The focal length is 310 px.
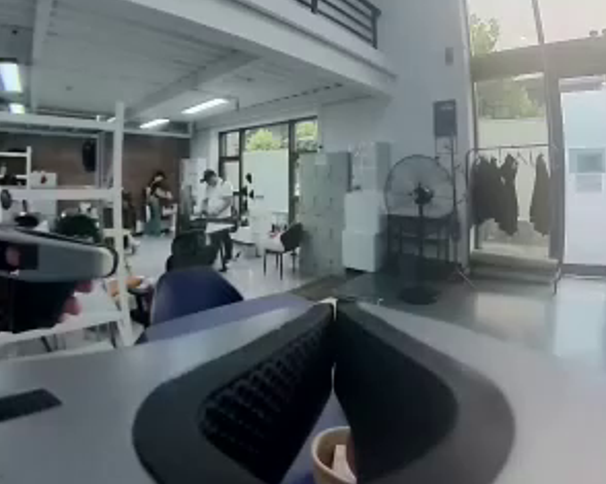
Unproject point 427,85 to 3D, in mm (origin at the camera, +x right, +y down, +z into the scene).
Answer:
(1564, -1897, 3313)

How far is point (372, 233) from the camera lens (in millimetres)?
3835

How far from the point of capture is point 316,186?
14.184ft

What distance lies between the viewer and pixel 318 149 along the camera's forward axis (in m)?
4.64

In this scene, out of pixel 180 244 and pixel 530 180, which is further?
pixel 530 180

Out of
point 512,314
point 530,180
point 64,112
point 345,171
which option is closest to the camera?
point 512,314

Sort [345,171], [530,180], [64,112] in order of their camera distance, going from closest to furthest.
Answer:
1. [530,180]
2. [345,171]
3. [64,112]

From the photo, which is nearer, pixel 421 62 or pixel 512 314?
pixel 512 314

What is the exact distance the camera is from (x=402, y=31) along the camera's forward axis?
3337 millimetres

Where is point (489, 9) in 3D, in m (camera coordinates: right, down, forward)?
(2.372, -2.810, 2.719)

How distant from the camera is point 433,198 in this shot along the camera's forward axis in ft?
10.33

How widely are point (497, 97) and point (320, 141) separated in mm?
2640

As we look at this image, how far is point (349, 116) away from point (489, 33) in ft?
7.41

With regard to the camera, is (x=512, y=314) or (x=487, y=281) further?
(x=487, y=281)

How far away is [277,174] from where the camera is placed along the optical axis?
218.71 inches

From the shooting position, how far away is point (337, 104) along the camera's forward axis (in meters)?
4.26

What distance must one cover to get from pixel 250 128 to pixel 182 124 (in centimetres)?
147.7

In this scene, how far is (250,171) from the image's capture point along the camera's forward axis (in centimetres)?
594.4

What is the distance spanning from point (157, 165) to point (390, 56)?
15.828 ft

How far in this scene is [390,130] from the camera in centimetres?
378.5

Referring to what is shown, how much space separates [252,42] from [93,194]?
1.69 m

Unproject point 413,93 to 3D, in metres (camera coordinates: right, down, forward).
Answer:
(1.412, -1.844, 3.463)

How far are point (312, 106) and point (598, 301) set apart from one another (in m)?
4.47
